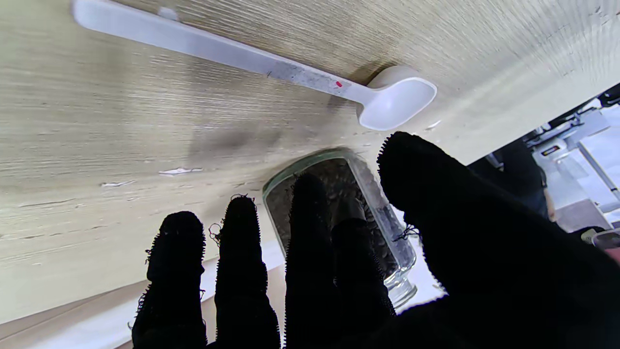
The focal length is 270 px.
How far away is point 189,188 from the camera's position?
0.663ft

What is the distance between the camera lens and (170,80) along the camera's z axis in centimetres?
10.7

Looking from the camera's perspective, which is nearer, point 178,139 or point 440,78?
point 178,139

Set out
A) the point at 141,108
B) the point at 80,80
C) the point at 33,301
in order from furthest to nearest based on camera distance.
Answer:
the point at 33,301 → the point at 141,108 → the point at 80,80

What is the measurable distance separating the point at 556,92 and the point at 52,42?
58.1 centimetres

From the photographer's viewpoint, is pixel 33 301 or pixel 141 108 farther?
pixel 33 301

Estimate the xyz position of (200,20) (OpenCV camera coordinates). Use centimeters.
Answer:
(-3.6, -5.3, 9.0)

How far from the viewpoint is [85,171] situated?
13.6 centimetres

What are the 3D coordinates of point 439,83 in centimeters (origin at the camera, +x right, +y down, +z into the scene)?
(10.7, -7.3, 21.1)

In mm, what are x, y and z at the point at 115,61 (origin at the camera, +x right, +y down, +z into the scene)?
(-66, -39, 91)

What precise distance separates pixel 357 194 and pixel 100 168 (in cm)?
18.1

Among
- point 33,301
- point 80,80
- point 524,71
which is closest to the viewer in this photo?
point 80,80

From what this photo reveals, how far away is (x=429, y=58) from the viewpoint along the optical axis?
17.0 centimetres

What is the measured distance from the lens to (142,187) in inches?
6.80

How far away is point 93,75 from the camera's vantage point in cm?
9.2

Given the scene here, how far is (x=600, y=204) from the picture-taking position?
223.7cm

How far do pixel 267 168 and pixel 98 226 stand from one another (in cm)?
13.3

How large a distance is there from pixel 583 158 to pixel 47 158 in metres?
3.25

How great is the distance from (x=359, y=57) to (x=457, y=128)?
284 mm

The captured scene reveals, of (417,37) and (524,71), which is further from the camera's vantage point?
(524,71)

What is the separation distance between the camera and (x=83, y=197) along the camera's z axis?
0.16m

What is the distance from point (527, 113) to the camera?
1.524ft
